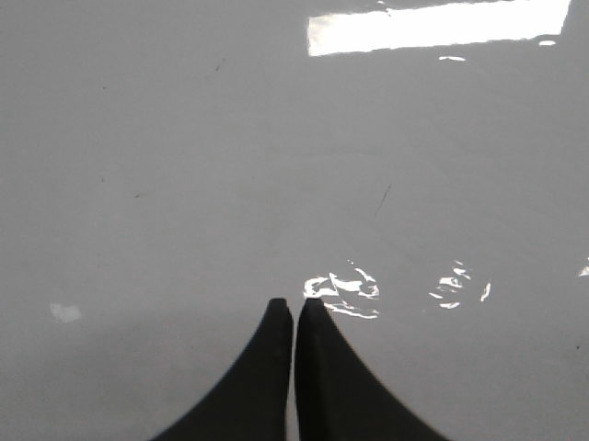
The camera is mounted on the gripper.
From the look of it, point (254, 231) is 20.0 centimeters from the camera.
The actual distance between point (517, 93) and point (513, 301) is close to 9.9 centimeters.
Measured from the camera, point (517, 93) is 21.9 centimeters away.
From point (98, 265) to point (409, 254) it is 13.4 centimeters.
The range from the camera to point (98, 265) is 19.6 centimeters.
Point (409, 254) lies at roughly 19.9 centimeters from the camera.
The distance between the camera and point (513, 301) comes out to 19.3 centimeters.
